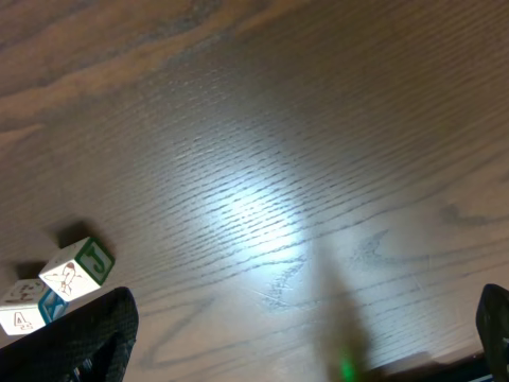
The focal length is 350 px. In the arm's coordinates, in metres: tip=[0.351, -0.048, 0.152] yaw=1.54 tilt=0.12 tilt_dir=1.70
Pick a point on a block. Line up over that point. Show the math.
Block: at (75, 272)
Spot straight below the gripper: (274, 147)
Error right in the picture ≈ -0.144 m
Error up in the picture ≈ -0.080 m
Picture right, in the arm's axes = (cos(yaw), sin(yaw)) = (cos(1.54), sin(1.54)) = (0.031, 1.000)
Picture up, in the arm's axes = (-sin(yaw), cos(yaw)) = (-1.000, 0.031)
Move = error right × picture right + error up × picture up = -0.144 × (0.031, 1.000) + (-0.080) × (-1.000, 0.031) = (0.076, -0.146) m
New position = tip + move = (0.351, -0.048) + (0.076, -0.146) = (0.427, -0.194) m
Distance to move = √(0.076² + (-0.146)²) = 0.165 m
Lined up before moving (within 0.02 m)? 0.165 ≥ 0.02, so no
